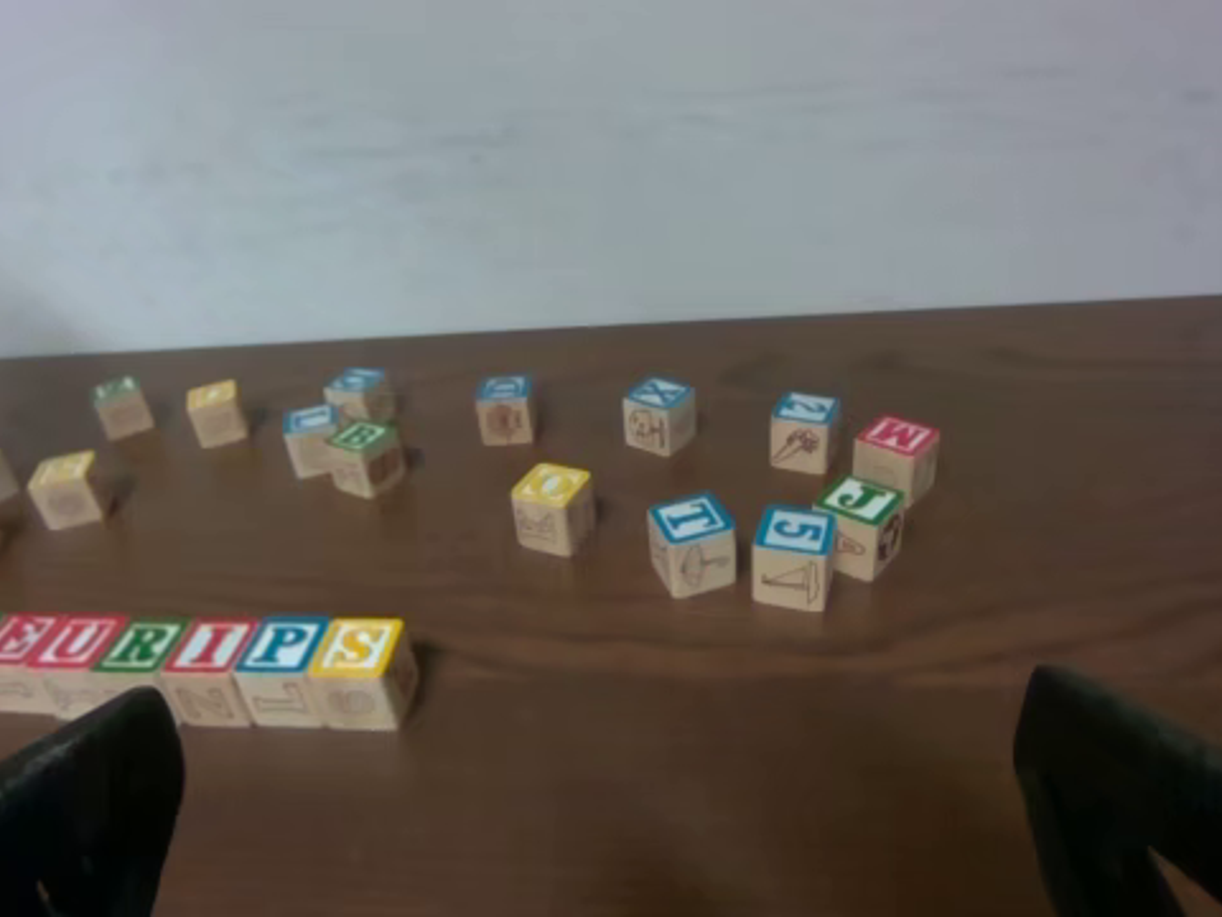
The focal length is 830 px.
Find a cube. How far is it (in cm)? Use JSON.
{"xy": [795, 538], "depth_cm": 33.8}
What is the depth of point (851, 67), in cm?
52.0
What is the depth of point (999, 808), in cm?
26.2
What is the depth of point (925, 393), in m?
0.490
